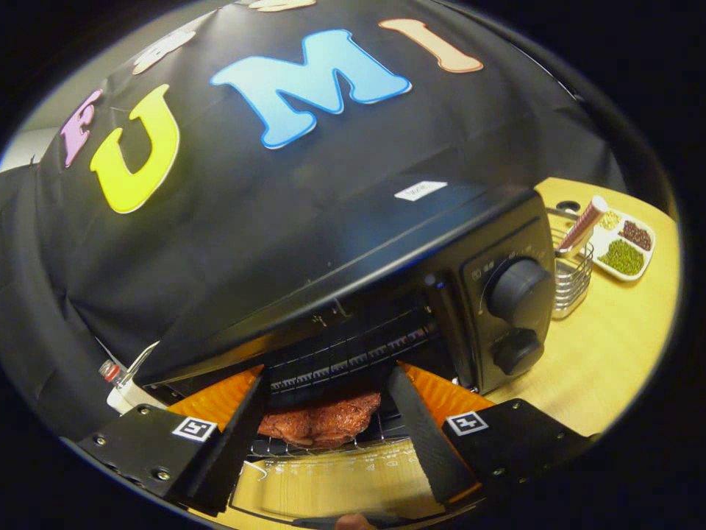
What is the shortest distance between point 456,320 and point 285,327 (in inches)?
3.18

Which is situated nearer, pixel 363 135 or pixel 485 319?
pixel 485 319

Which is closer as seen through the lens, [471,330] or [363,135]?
[471,330]

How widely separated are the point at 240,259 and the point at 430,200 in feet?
1.392

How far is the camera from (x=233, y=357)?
9.7 cm

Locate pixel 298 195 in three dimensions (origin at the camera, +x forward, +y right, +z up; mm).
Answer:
(411, -99, 147)

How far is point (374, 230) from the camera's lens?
0.463ft

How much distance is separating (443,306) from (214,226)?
0.465 m

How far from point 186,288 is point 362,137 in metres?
0.526

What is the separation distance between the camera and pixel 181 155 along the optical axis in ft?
1.133

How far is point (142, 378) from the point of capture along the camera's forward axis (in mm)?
110

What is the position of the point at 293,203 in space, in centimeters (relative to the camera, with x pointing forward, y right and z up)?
(41.6, -10.8, 13.1)

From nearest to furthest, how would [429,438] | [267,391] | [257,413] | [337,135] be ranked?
[429,438] → [257,413] → [267,391] → [337,135]

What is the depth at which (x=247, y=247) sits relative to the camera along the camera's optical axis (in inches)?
17.37

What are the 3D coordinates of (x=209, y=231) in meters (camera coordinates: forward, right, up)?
(0.421, -0.294, 0.082)

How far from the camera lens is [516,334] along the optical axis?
0.380 ft

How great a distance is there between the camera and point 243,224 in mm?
422

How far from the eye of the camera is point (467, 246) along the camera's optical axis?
87 millimetres

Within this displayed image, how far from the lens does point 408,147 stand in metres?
0.385

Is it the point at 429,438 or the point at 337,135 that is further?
the point at 337,135

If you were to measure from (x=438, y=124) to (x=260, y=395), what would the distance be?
20.66 inches

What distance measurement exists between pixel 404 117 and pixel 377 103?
5.8 centimetres

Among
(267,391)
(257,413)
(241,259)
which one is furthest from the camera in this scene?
(241,259)
